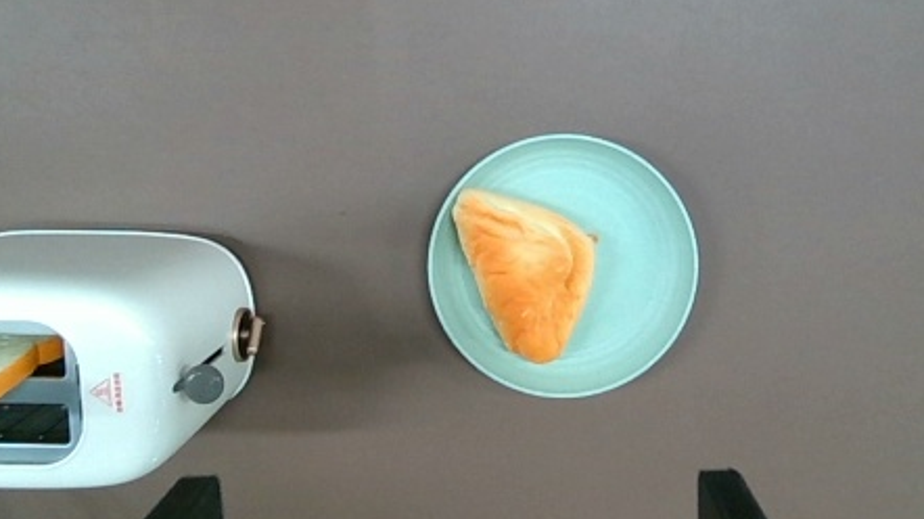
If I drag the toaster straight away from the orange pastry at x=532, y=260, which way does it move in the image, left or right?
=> Left
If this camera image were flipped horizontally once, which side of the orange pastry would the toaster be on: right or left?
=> Right
